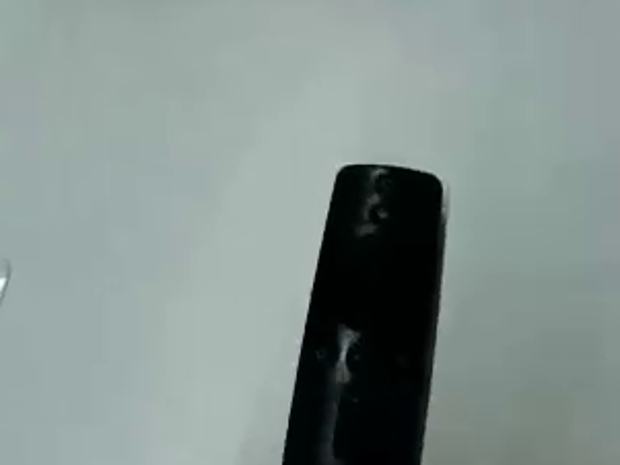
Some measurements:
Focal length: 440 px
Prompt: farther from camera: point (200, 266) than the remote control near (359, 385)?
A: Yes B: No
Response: A: Yes

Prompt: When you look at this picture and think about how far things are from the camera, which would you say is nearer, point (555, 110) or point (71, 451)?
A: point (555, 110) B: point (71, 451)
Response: B: point (71, 451)

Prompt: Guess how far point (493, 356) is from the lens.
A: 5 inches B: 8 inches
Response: A: 5 inches

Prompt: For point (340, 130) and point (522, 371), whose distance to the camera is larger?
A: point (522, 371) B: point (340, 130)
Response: B: point (340, 130)

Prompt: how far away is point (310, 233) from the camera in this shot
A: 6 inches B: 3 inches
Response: A: 6 inches

